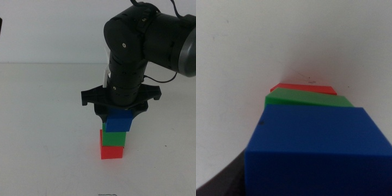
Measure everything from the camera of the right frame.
Give the up/down error between the gripper's forward axis and the blue cube at (319, 152), measured in the wrist camera view. Roughly is fine. Answer in a sentence. Answer: Viewed through the wrist-mounted camera, the blue cube at (319, 152) is displaced vertically from the gripper's boresight by 2 centimetres up.
fingertips to the green cube at (308, 99), forward component along the gripper's pointing direction only? Roughly is fine. Answer in a sentence. Answer: The gripper's remaining advance to be level with the green cube at (308, 99) is 4 centimetres.
Check the wrist cam and decide if the hand goes up or down to aim at the green cube at (308, 99). Answer in a sentence. Answer: In the camera picture, the jaws need to travel toward the green cube at (308, 99) by going up.
